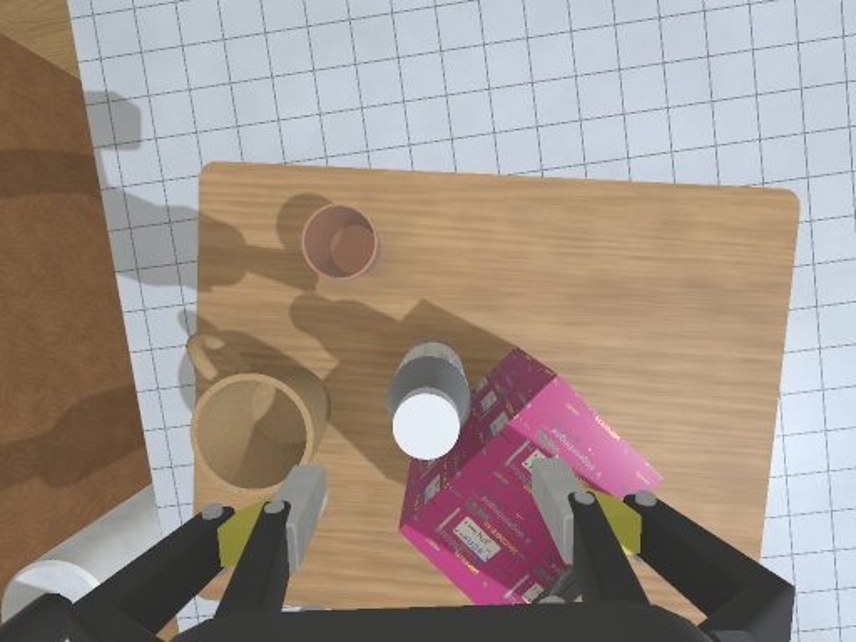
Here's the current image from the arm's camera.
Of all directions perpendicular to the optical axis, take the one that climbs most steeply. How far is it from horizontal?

4°.

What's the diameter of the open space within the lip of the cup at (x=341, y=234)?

46 mm.

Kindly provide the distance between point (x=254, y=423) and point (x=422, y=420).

198 mm.

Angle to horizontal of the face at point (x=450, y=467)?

89°.

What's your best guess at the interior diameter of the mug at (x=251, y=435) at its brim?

71 mm.

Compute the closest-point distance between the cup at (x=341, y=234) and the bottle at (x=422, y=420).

61 mm.

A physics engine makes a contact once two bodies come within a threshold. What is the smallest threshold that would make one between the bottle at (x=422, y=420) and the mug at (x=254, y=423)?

54 mm.

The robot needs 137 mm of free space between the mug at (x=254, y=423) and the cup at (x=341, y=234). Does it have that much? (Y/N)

N.

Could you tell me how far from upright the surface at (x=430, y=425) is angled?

90°.

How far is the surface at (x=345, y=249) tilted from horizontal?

0°.

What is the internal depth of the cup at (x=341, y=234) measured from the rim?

47 mm.

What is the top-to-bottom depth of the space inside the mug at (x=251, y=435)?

65 mm.

